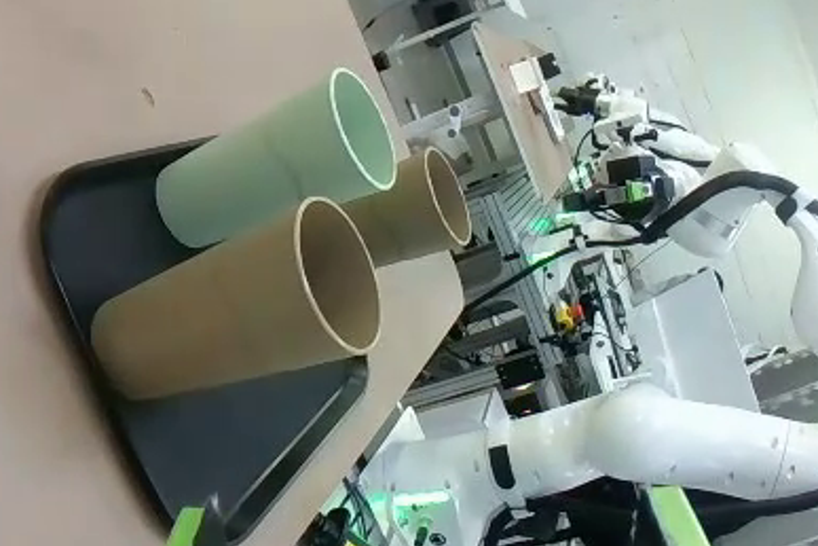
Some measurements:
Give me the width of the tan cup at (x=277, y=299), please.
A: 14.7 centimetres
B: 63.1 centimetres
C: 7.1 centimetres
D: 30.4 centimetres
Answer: C
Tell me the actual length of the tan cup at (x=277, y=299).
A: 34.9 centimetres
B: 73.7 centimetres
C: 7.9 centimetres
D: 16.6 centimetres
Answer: D
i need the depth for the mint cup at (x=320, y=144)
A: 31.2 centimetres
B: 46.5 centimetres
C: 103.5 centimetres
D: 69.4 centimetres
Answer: B
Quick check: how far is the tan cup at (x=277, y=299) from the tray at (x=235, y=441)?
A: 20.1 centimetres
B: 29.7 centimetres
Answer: A
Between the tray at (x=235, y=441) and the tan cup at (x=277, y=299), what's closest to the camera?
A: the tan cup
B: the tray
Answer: A
